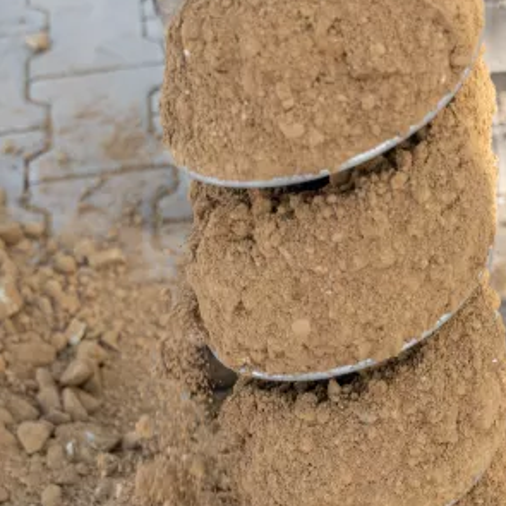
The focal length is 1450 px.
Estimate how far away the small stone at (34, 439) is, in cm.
381.6
